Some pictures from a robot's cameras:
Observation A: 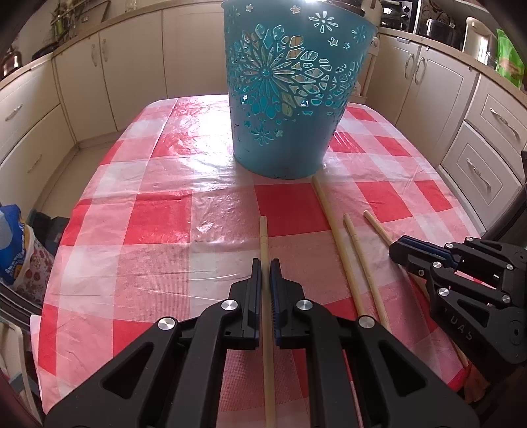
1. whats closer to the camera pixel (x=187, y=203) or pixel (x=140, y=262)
Pixel (x=140, y=262).
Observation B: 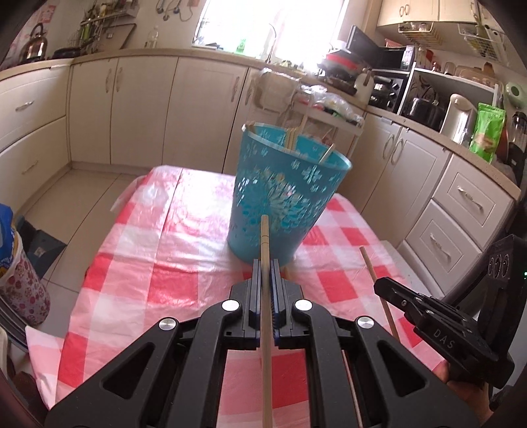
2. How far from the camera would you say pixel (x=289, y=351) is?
173 mm.
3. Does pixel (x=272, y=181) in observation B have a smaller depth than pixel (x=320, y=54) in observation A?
No.
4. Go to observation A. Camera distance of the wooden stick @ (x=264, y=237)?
148 mm.
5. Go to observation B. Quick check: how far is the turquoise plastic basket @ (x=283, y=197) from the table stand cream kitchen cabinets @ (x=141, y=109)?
1095 mm.
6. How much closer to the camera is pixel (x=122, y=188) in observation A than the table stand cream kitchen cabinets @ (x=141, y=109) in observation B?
690 mm.
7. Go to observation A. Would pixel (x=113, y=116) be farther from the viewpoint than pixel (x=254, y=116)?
Yes.
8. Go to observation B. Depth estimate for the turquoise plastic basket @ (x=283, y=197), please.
196 mm.
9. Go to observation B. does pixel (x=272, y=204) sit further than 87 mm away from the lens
Yes.
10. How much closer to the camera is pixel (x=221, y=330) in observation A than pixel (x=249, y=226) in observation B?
169 mm.
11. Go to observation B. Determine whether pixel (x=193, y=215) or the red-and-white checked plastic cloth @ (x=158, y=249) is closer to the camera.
The red-and-white checked plastic cloth @ (x=158, y=249).
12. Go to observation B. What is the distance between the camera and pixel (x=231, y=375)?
138 mm.
